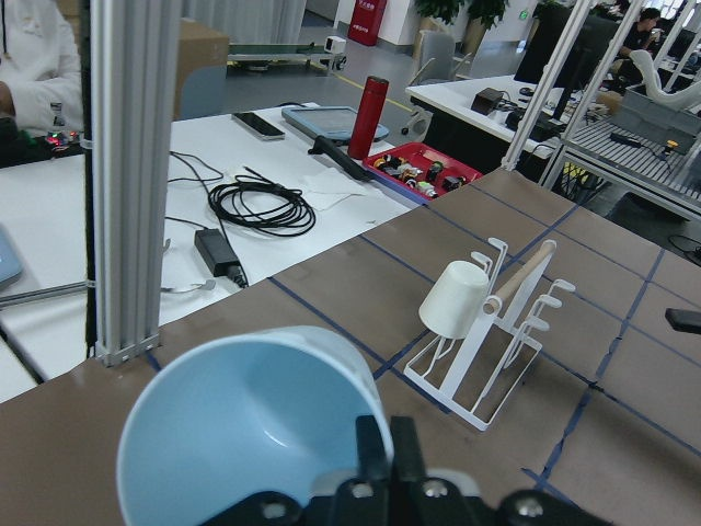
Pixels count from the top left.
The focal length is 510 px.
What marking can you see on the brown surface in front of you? The brown surface is marked with dark blue lines that cross to form a grid.
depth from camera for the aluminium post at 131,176 18.3 inches
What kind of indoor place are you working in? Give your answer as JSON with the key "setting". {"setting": "an office or lab workspace"}
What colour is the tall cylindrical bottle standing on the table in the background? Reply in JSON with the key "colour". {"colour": "red"}
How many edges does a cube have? A cube has 12 edges.
